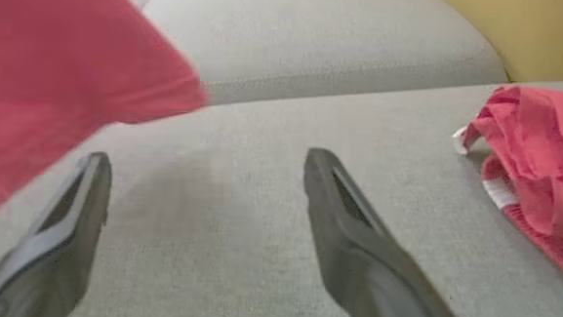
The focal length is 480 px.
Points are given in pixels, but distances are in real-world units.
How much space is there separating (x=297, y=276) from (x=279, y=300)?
0.70 inches

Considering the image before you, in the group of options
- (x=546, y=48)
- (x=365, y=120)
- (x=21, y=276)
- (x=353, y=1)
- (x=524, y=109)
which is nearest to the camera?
(x=21, y=276)

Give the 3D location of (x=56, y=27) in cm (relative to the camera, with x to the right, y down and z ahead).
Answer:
(-10.8, -6.3, 21.3)

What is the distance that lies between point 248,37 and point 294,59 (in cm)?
8.5

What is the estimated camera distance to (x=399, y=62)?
60.2 centimetres

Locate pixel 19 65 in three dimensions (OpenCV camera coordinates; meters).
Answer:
(-0.124, -0.044, 0.210)

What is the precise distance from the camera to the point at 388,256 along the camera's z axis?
8.2cm

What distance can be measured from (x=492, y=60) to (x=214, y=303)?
0.519 meters

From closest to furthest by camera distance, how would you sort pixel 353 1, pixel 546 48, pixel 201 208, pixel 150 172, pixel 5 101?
pixel 5 101 → pixel 201 208 → pixel 150 172 → pixel 546 48 → pixel 353 1

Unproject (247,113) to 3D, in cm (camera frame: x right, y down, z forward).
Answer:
(-3.1, -4.1, 43.1)

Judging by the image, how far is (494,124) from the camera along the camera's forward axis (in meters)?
0.284

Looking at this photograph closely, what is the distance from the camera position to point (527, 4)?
606mm

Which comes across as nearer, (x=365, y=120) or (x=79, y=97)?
(x=79, y=97)

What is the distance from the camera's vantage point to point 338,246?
8.7cm

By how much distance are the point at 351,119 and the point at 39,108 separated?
9.93 inches

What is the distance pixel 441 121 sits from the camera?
0.395m

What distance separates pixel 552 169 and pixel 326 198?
0.639 feet

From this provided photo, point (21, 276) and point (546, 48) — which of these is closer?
point (21, 276)

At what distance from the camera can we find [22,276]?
70 mm

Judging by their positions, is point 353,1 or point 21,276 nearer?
point 21,276

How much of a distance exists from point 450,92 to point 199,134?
0.771 feet

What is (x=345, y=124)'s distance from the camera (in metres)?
0.397

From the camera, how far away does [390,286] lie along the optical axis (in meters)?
0.077
